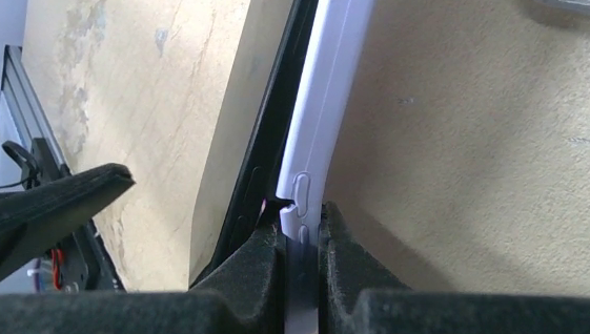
| closer: the spot at pixel (80, 327) or the spot at pixel (92, 213) | the spot at pixel (80, 327) |
| closer: the spot at pixel (286, 138) or the spot at pixel (365, 117) | the spot at pixel (286, 138) |
| closer: the spot at pixel (578, 222) or the spot at pixel (65, 161) | the spot at pixel (578, 222) |
